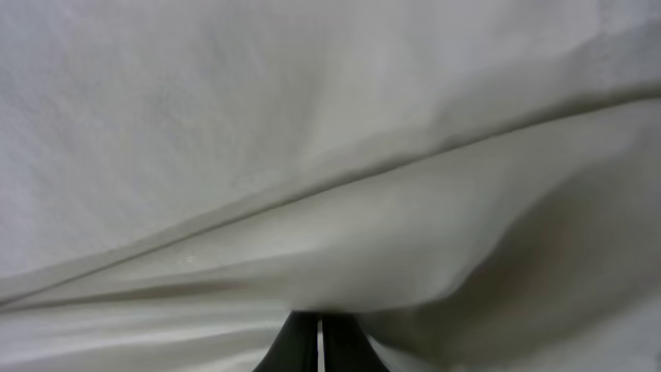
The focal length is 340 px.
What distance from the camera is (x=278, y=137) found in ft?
0.258

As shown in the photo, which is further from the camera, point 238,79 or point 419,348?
point 419,348

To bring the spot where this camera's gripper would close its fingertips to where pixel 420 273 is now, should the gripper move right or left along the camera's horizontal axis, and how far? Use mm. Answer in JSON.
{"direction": "right", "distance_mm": 24}

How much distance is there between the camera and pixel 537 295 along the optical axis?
8.5 cm

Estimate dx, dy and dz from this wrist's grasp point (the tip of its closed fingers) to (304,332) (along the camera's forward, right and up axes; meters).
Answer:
(-0.027, -0.005, 0.005)

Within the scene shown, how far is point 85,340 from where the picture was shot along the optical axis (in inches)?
4.10

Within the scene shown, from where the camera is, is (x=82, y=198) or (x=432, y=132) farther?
(x=82, y=198)

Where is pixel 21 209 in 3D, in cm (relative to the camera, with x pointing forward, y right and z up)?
(9.8, -9.1, -0.7)

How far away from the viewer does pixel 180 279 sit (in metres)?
0.095

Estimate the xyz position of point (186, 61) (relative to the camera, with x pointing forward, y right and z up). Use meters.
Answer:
(0.074, -0.031, 0.028)

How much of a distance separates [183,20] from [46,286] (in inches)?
3.59

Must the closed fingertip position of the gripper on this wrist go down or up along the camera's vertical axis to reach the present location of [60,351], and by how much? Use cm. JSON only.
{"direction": "down", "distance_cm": 1.8}

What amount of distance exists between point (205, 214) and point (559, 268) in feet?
0.299

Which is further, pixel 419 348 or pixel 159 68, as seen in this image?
pixel 419 348

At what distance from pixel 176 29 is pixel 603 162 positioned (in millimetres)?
94

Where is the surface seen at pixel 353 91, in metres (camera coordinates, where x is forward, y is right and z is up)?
(0.071, 0.006, 0.020)

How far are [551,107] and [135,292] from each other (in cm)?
11.7

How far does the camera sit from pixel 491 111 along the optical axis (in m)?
0.069

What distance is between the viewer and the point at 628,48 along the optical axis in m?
0.060

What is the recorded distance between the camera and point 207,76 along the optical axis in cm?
7.5

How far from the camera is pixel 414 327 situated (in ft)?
0.305

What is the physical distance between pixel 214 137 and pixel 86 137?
0.037 m

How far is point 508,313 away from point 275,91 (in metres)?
0.083

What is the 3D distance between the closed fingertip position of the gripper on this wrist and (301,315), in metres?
0.021

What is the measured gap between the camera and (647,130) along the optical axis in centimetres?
6.5
